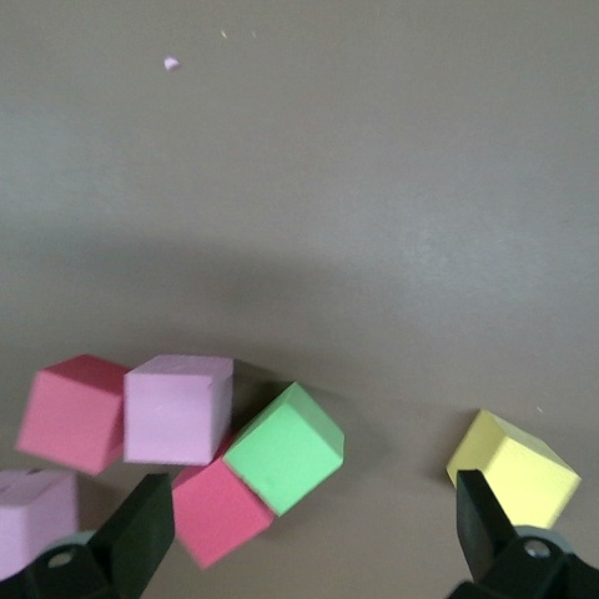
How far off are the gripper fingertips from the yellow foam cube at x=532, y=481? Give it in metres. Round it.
0.22 metres
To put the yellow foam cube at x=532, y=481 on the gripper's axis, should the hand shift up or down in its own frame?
Down
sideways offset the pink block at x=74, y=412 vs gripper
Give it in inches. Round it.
7 inches to the left
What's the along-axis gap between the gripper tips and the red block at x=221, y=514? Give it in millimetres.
157 millimetres
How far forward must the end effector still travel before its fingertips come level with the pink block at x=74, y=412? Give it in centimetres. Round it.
16 centimetres
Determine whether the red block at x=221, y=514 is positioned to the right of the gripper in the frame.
No
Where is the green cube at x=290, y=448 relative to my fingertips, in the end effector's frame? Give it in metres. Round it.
0.03 metres to the left, 0.06 metres down, 0.16 metres forward
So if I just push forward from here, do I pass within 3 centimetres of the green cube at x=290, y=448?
No
